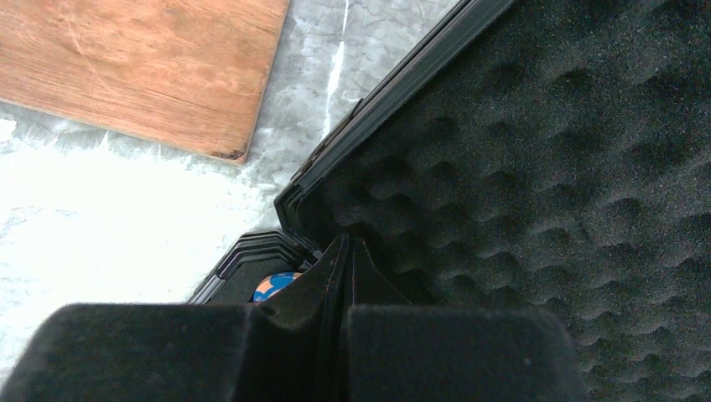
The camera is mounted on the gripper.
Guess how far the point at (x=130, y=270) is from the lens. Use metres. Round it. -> About 0.18 metres from the camera.
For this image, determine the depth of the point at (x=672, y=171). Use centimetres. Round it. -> 11 centimetres from the camera.
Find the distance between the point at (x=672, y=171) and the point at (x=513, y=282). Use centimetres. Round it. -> Roughly 7 centimetres.
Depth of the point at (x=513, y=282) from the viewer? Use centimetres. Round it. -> I'd estimate 15 centimetres.
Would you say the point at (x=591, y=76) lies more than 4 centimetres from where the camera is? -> yes
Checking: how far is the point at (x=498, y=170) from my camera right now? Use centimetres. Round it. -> 13 centimetres or so.
